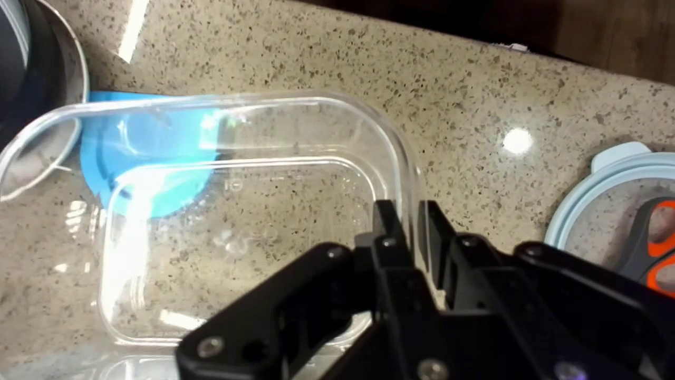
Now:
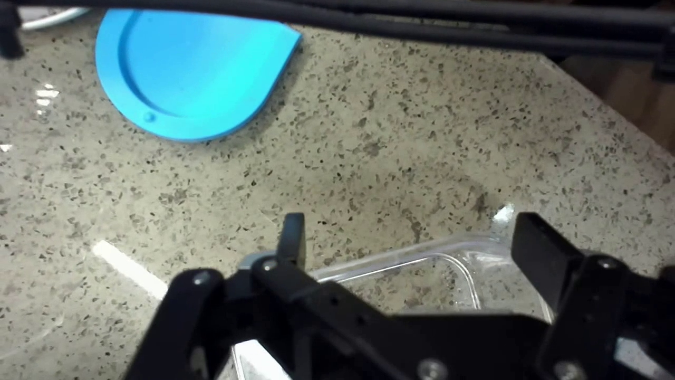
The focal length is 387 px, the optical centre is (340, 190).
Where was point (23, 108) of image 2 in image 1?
[55, 237]
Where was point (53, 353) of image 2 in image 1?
out of view
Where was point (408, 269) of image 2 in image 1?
hidden
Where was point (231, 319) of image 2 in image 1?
on the gripper
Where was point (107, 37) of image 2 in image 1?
[89, 164]
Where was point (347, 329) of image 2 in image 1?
on the gripper
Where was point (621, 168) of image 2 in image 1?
[515, 93]
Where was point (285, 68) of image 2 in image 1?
[223, 130]
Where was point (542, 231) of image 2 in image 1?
on the gripper
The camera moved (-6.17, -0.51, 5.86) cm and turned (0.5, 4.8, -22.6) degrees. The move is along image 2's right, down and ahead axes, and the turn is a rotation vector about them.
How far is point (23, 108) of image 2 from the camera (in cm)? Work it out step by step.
Match in image 1: (55, 237)
Lens distortion: small
Corrected for the turn = (55, 237) rotated by (-0.5, -4.8, 22.6) degrees = (6, 116)
Shift in x = 6 − 23 = -17 px
Pixels from centre = 6 − 340 = -334 px
Depth = (focal length × move right − pixels from centre × move ahead) / shift = (387 × (-6.17) − (-334) × 5.86) / (-17) = (-2387.79 − (-1957.24)) / (-17) = -430.55 / (-17) = 25.3 cm
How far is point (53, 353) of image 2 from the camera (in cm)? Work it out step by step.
Match in image 1: out of view, so can't triangulate
Depth by eye ≈ 23.2 cm
